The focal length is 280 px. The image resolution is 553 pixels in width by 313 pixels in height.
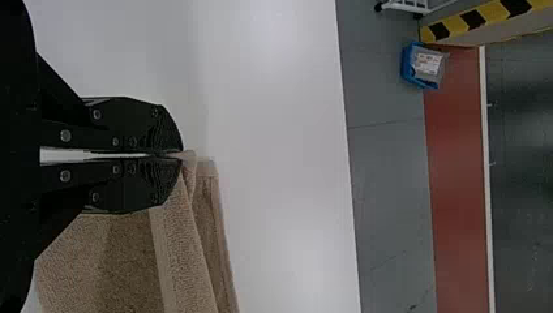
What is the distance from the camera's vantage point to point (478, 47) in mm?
2272

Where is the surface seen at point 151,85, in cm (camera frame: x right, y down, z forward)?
(-11.3, -6.4, 25.6)

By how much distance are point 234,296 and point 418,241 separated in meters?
1.915

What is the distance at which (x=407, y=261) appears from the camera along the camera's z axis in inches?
71.40

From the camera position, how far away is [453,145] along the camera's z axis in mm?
2095

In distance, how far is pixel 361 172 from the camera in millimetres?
1561

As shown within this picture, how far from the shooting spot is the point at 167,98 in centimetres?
26.3

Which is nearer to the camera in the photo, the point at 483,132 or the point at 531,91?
the point at 483,132

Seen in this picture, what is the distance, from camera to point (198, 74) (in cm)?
27.7

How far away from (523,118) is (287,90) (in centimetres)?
357.3

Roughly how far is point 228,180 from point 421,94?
1.910 meters

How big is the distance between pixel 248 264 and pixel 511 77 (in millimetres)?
3391

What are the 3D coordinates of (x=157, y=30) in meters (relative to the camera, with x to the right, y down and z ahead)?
(-0.109, -0.114, 0.256)

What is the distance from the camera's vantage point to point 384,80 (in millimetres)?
1650

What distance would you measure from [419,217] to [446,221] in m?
0.372

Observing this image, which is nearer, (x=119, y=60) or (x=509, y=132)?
(x=119, y=60)

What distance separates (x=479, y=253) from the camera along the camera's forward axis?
94.03 inches

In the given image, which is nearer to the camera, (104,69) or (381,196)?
(104,69)

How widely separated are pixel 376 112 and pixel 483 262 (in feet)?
6.198

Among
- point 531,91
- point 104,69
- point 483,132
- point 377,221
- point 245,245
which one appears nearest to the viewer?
point 104,69

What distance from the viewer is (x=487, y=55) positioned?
2.380 meters

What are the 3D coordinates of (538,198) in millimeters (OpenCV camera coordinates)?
(2928, 487, 3134)

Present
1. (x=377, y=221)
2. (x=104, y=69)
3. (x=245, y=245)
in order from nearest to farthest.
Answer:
1. (x=104, y=69)
2. (x=245, y=245)
3. (x=377, y=221)
